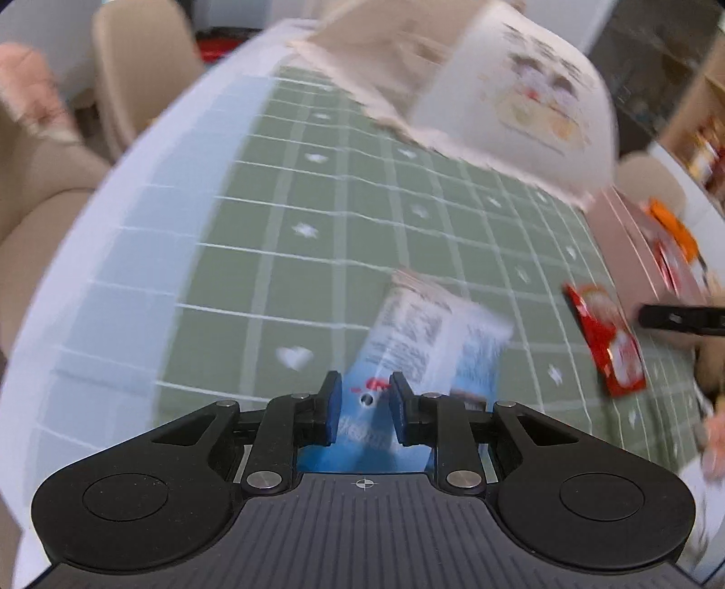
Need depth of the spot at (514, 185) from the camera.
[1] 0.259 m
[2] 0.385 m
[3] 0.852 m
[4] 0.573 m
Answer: 2
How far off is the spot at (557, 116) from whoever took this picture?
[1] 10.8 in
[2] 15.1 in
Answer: 2
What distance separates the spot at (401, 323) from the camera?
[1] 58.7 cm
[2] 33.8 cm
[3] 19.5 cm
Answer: 3
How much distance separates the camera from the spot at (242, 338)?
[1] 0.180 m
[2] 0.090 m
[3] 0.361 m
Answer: 1
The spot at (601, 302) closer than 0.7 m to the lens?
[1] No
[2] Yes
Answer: 2
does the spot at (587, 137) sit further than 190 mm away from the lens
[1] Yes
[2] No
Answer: 1
